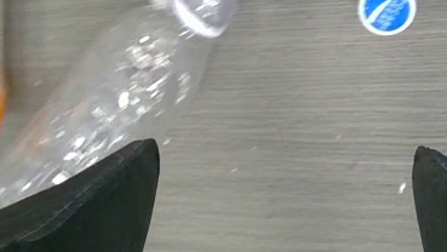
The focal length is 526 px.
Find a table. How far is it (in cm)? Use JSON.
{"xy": [286, 156], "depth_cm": 34.2}
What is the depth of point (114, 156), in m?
0.130
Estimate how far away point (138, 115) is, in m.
0.282
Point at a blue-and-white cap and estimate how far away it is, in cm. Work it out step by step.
Pixel: (386, 6)
Endpoints: (358, 15), (416, 0)
Apparent size = sqrt((416 - 358)^2 + (15 - 0)^2) = 60 px
Actual size ≈ 3.0 cm
Depth = focal length * actual size / apparent size = 526 * 3.0 / 60 = 26.3 cm
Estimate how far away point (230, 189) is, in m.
0.363
